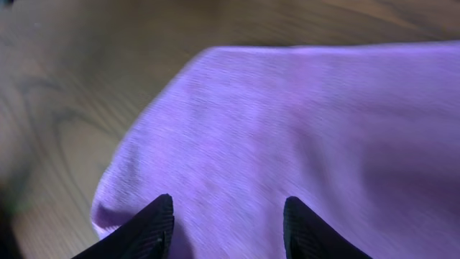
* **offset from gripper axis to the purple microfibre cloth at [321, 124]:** 2.4 in right / 0.4 in up
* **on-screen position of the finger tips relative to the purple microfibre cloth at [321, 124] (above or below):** below
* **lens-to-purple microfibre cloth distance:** 5.9 in
